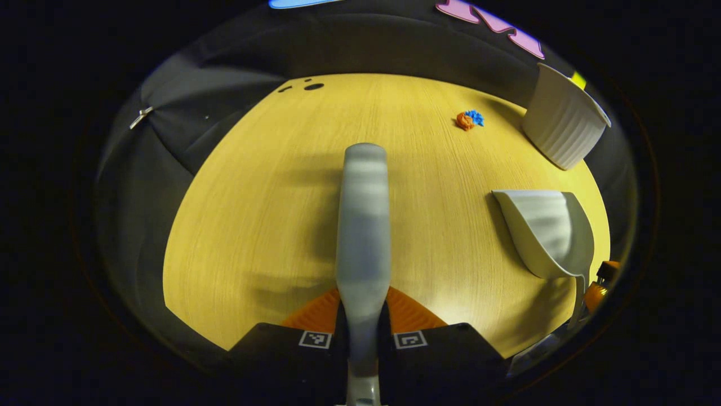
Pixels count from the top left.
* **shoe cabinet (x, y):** shoe cabinet not visible
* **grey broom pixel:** column 364, row 214
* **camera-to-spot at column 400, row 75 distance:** 0.371 metres
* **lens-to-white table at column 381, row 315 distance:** not in view
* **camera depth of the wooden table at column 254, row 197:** 0.198 metres
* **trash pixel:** column 467, row 120
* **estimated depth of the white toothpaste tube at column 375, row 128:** not in frame
